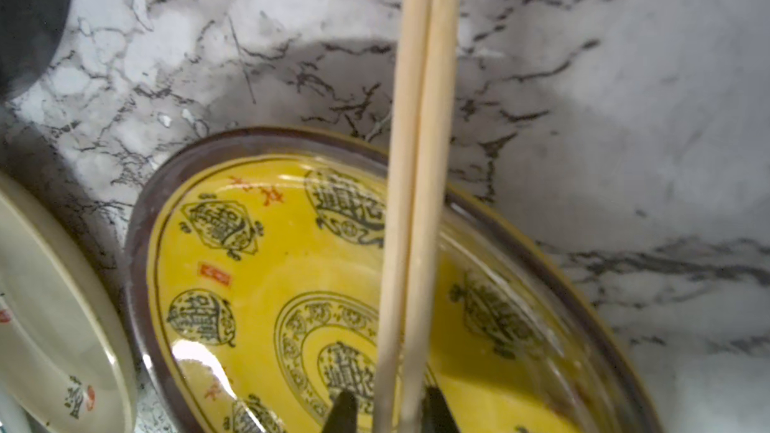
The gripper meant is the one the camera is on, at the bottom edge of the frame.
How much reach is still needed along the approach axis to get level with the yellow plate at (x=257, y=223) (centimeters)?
3.4 centimeters
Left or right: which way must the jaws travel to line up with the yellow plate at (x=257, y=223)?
left
